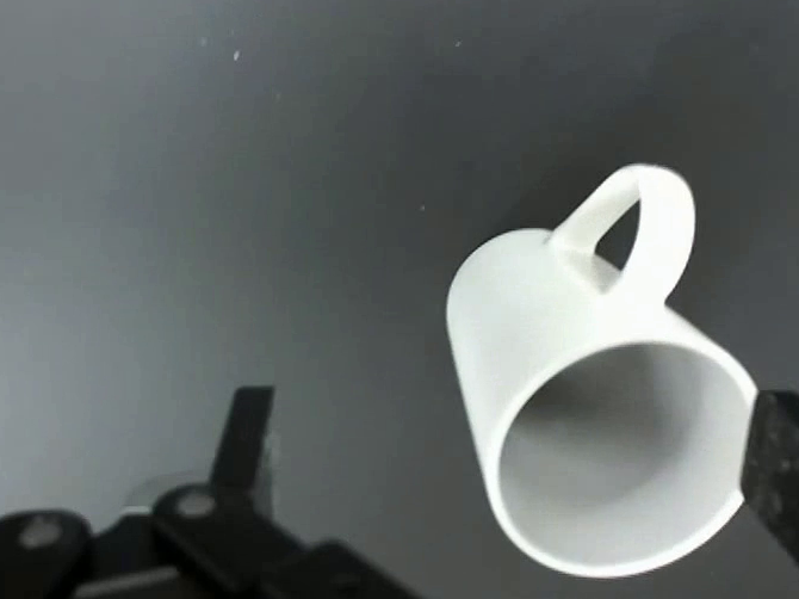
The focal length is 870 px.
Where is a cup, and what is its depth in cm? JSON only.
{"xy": [605, 393], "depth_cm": 34.6}
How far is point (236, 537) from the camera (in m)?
0.11
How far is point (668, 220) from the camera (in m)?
0.27
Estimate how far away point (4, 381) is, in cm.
38.6
